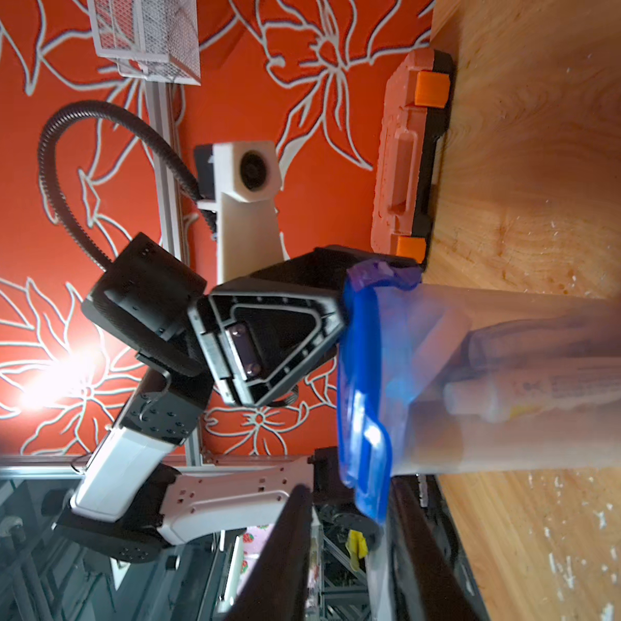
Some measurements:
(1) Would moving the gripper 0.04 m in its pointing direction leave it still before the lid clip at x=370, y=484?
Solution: no
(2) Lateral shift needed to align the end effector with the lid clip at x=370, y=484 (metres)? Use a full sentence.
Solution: The TCP must translate sideways to align with the lid clip at x=370, y=484, by 0.007 m right.
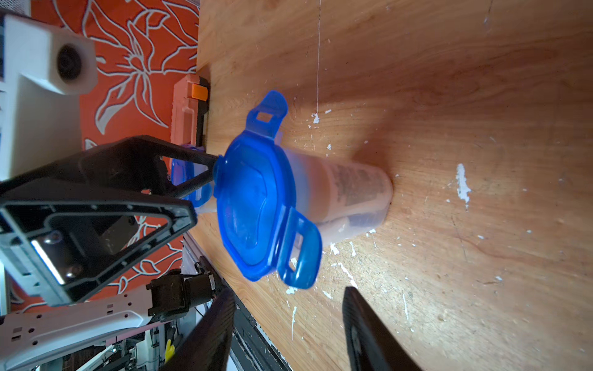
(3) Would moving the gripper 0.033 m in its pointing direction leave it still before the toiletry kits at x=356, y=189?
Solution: yes
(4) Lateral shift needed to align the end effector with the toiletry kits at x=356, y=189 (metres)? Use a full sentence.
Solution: The TCP must translate sideways to align with the toiletry kits at x=356, y=189, by 0.051 m right.
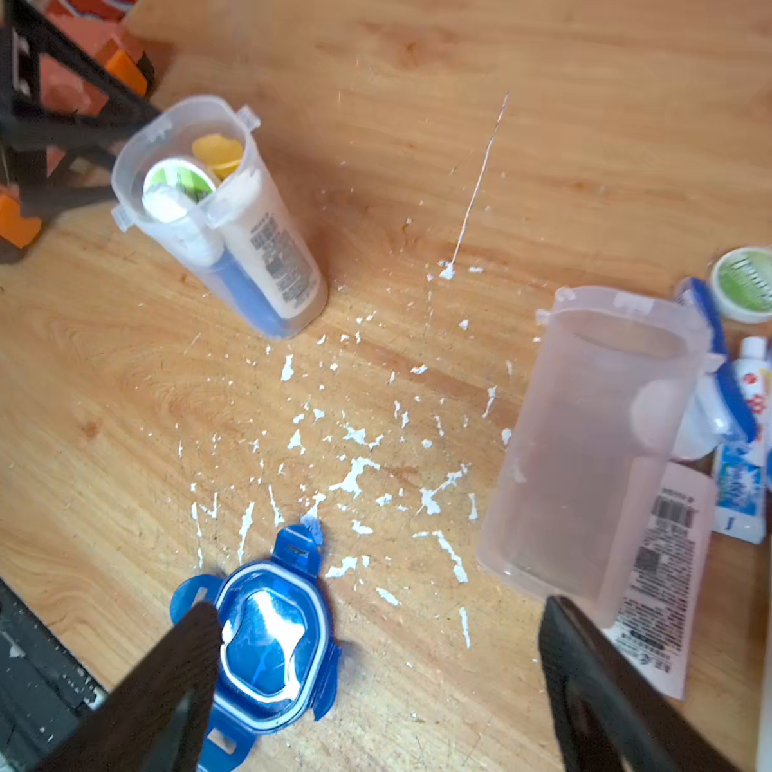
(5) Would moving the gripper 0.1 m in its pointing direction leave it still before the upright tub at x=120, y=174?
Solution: yes
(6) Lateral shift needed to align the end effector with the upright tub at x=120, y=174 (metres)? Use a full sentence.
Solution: The TCP must translate sideways to align with the upright tub at x=120, y=174, by 0.144 m left.
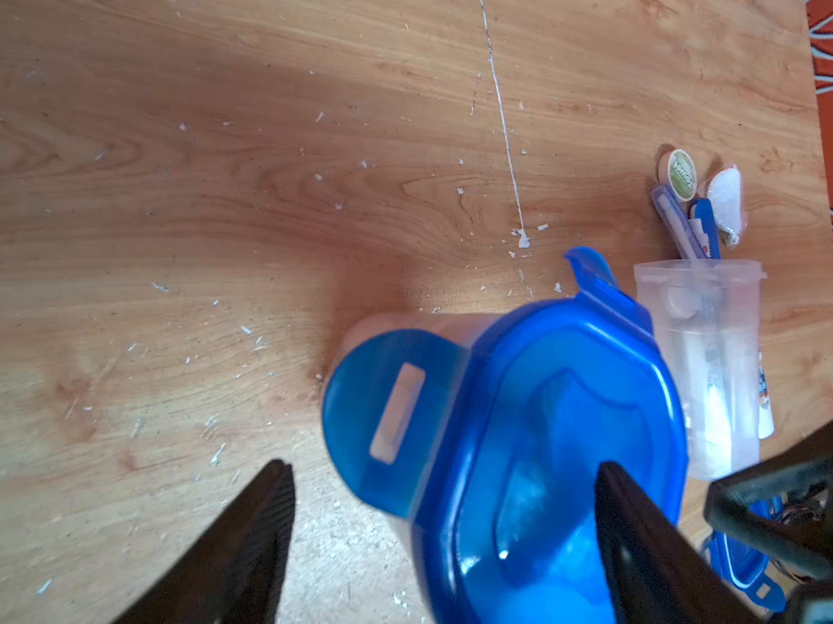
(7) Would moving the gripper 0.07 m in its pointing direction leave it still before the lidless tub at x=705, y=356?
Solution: yes
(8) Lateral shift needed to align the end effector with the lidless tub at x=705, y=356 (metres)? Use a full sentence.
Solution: The TCP must translate sideways to align with the lidless tub at x=705, y=356, by 0.181 m right.
